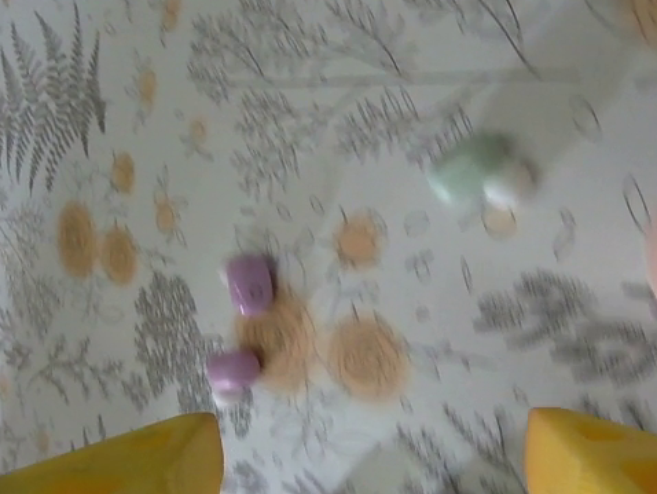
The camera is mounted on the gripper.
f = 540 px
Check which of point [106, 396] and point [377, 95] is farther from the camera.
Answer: point [106, 396]
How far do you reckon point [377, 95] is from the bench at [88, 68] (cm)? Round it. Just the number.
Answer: 18
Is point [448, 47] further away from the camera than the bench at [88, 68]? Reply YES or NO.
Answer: NO
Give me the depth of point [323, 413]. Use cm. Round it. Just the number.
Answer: 19
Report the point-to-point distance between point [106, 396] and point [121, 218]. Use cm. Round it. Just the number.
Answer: 9
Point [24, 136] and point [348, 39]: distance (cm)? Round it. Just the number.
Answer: 24
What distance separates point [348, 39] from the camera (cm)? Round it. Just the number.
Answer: 17
